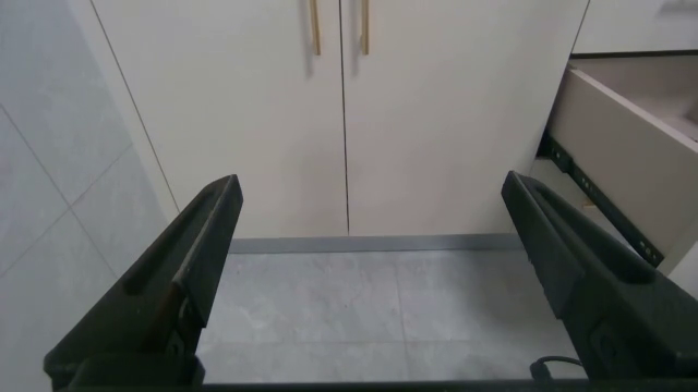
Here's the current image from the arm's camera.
Work out how far the grey floor tiles @ (361, 316) is from the camera's viewpoint. (Unit: centimetres) Format: JSON

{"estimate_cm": 83.9}

Work out how far the surface at (39, 306) is from the camera's viewpoint. (Unit: centimetres) Format: JSON

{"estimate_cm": 49.2}

Work out how far the surface at (19, 292) is from the camera's viewpoint. (Unit: centimetres) Format: JSON

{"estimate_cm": 46.2}

Work out how far the surface at (639, 212) is from the camera's viewpoint. (Unit: centimetres) Format: JSON

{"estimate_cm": 50.3}

Work out how far the surface at (16, 282) is from the camera's viewpoint. (Unit: centimetres) Format: JSON

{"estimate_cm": 45.9}

